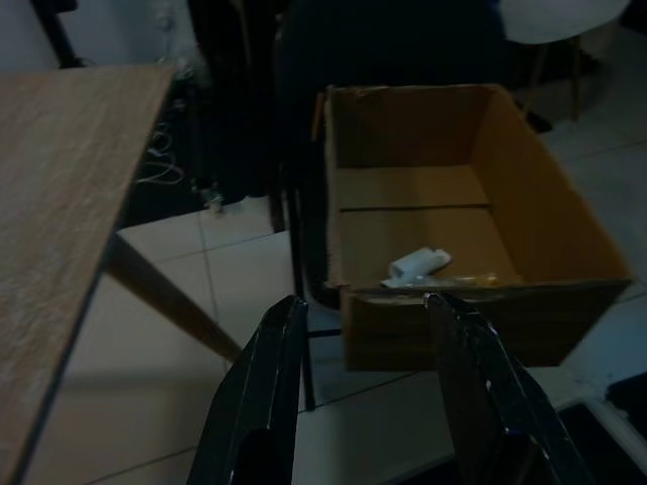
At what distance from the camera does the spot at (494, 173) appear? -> 749 mm.
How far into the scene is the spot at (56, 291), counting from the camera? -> 270 mm.
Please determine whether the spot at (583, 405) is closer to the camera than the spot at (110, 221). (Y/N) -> N.
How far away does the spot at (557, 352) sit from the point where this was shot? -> 508 mm.
